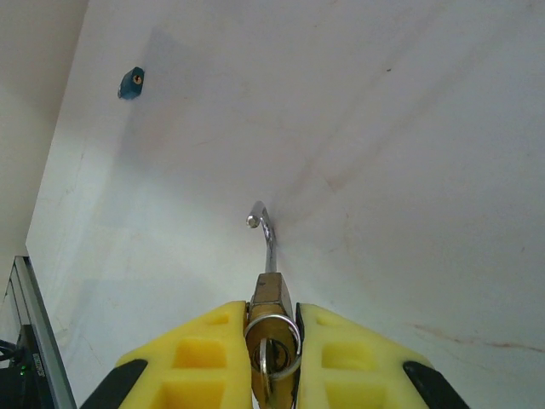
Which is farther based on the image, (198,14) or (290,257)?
(198,14)

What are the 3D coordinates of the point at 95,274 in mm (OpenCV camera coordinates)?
(-164, 66, 312)

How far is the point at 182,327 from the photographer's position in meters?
0.08

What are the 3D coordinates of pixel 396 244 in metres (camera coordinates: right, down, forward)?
(0.043, 0.014, 0.116)

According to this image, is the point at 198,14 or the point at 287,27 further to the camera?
the point at 198,14

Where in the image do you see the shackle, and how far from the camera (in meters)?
(266, 234), 0.154 meters

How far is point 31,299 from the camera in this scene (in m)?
0.48

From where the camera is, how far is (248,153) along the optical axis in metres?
0.18

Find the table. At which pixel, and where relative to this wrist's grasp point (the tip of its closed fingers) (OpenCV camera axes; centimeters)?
(409, 128), offset (4.8, -6.1, 2.5)

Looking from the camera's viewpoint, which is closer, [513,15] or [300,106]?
[513,15]

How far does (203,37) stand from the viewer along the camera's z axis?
0.24 m

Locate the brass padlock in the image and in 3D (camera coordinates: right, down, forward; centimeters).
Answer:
(271, 300), at (0.0, 2.5, 8.7)

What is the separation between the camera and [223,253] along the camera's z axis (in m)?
0.18

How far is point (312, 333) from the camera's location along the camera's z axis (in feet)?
0.24

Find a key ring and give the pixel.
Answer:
(272, 334)

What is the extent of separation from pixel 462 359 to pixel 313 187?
0.08 meters

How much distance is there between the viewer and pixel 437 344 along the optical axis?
0.10 m

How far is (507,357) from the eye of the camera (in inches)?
3.50

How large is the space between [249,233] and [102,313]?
0.19 metres

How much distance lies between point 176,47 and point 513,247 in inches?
10.49

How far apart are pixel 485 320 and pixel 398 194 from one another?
0.153ft
